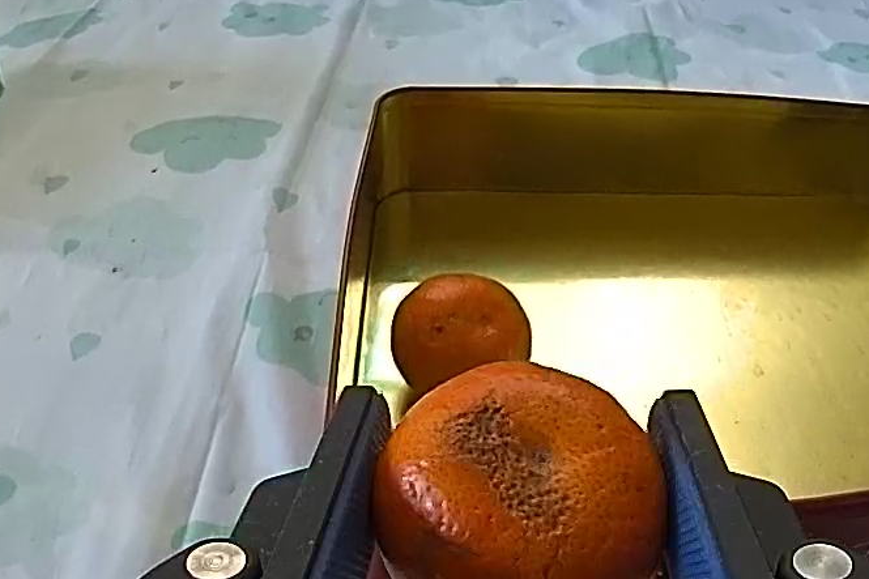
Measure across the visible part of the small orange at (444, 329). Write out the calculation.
Physical span ≈ 3.9 cm
Opposite edges: (390, 349), (518, 304)
Span in the image = √((518 − 390)² + (349 − 304)²) = 136 px
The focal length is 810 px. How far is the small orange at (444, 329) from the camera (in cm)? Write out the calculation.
Distance from the camera = focal length × physical span ÷ span in the image = 810 × 3.9 ÷ 136 = 23.2 cm
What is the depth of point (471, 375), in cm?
11.0
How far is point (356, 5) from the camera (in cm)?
45.7
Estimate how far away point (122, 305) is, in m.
0.26
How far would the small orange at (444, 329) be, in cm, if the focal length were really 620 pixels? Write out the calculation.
Distance from the camera = focal length × physical span ÷ span in the image = 620 × 3.9 ÷ 136 = 17.8 cm
